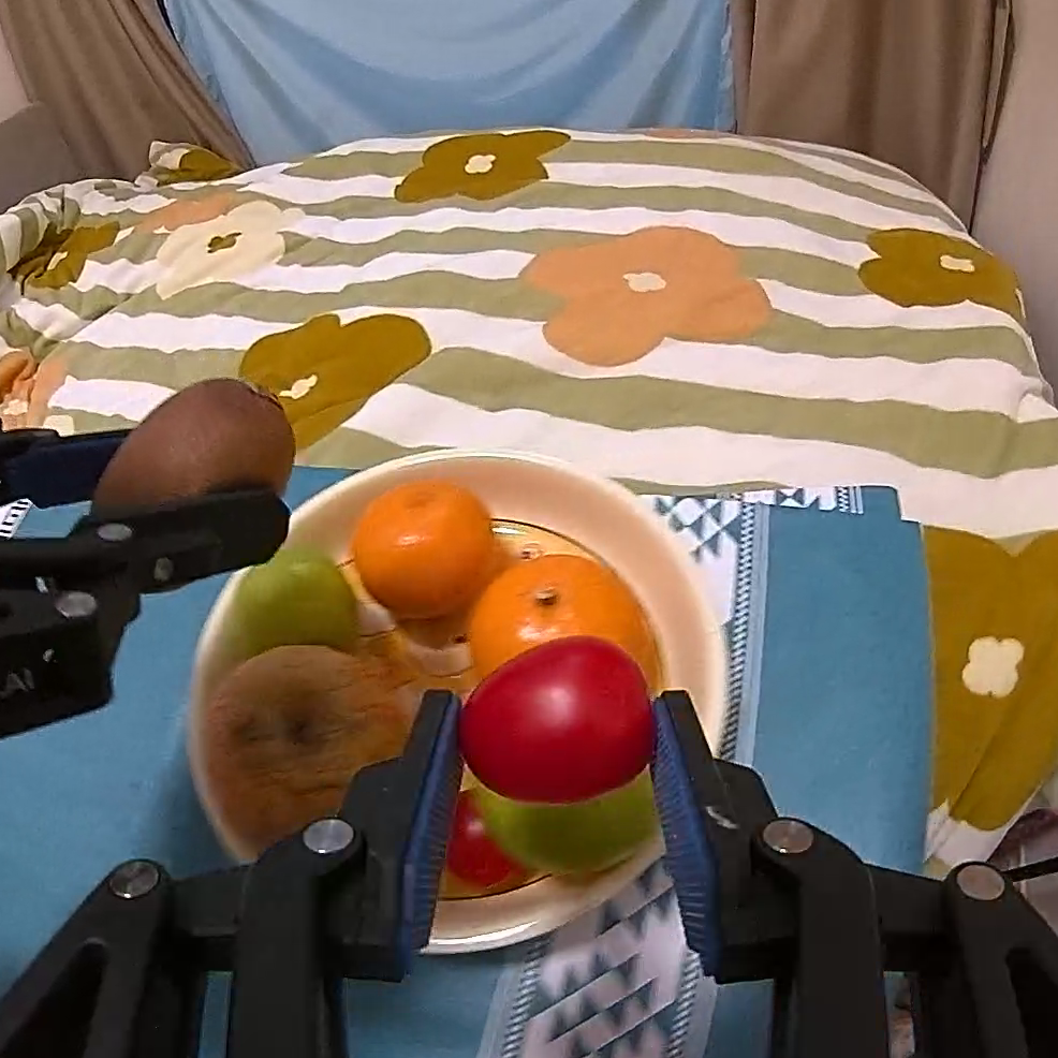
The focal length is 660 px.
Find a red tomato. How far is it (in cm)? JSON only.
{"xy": [556, 719], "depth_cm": 10.5}
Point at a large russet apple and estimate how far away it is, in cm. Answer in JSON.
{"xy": [293, 735], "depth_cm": 17.7}
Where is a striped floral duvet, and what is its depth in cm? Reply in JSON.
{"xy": [550, 284], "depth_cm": 72.2}
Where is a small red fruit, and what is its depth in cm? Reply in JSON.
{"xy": [475, 848], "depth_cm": 18.7}
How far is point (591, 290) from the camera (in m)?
0.710
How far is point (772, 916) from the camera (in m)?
0.067
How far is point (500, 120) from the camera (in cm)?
124.8
